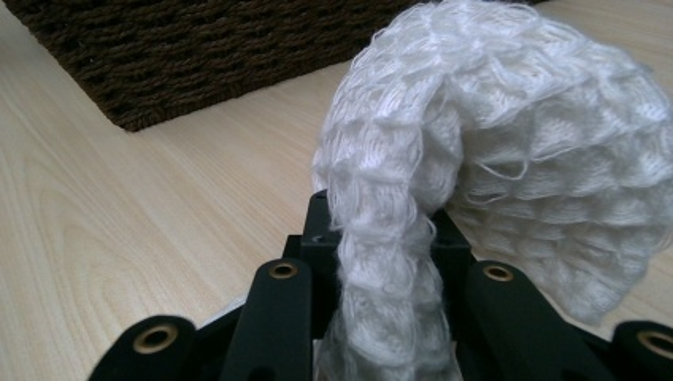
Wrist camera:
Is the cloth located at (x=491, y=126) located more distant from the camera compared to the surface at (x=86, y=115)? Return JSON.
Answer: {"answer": false}
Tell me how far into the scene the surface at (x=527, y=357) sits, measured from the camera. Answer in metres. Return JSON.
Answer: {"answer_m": 0.05}
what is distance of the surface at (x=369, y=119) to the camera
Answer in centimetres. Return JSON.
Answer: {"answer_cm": 8}
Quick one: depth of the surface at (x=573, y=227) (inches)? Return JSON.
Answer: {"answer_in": 4}
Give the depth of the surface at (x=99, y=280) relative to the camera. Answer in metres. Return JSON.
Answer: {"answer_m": 0.17}
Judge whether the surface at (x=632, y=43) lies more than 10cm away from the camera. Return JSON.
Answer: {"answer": true}
